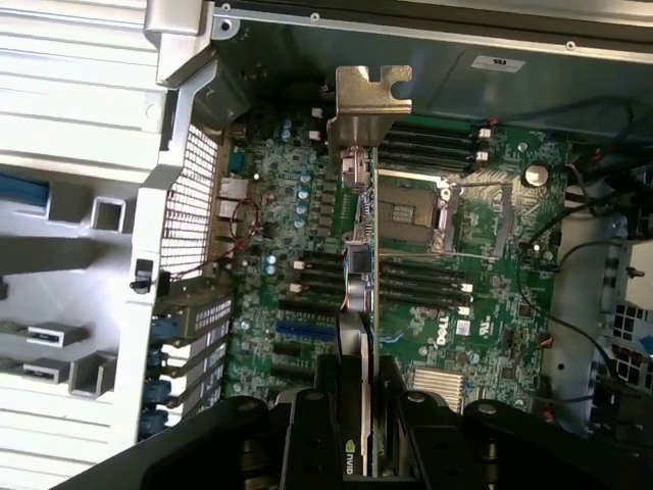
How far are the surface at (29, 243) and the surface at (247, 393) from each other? 0.222 m
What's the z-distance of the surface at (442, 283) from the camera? 0.356 m
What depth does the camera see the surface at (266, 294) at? 0.371 m
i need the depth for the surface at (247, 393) 0.373 m
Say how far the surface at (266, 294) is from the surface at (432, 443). 0.297 m
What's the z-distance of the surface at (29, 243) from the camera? 0.318 m
